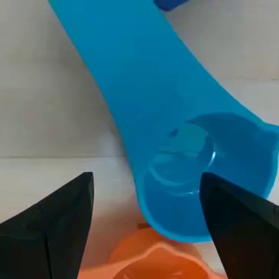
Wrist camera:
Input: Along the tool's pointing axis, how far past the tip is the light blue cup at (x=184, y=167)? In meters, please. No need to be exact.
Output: 0.03
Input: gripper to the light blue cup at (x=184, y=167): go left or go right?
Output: right
